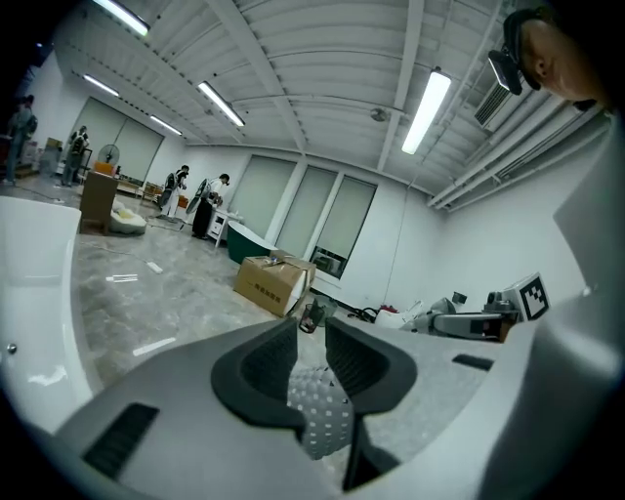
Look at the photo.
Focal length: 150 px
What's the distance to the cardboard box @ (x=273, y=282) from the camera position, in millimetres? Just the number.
1596
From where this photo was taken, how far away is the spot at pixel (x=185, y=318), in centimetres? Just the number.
91.0
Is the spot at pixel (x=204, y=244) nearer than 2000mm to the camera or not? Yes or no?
no
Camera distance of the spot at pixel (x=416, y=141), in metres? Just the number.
1.369
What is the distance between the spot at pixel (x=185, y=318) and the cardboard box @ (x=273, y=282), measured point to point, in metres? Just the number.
0.935
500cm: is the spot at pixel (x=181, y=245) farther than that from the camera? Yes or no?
no
